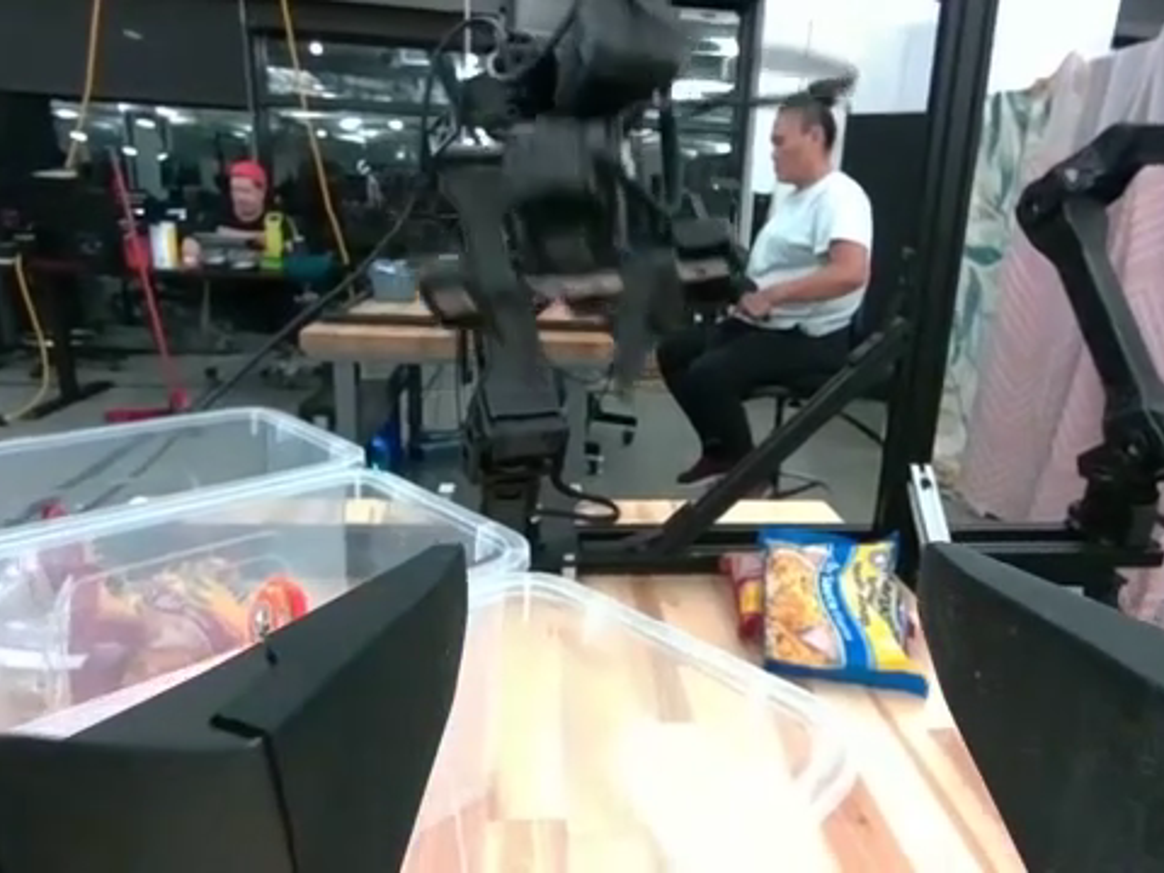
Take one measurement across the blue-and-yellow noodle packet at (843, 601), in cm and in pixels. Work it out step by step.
Actual size: about 11.6 cm
Edge pixels: (843, 539), (843, 680)
Apparent size = 680 - 539 = 141 px
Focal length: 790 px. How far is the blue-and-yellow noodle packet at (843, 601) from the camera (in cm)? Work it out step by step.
Depth = focal length * actual size / apparent size = 790 * 11.6 / 141 = 65.0 cm
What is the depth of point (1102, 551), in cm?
81.0
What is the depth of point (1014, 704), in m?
0.085
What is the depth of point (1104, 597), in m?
0.811
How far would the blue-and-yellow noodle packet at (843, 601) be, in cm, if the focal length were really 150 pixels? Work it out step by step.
Depth = focal length * actual size / apparent size = 150 * 11.6 / 141 = 12.3 cm
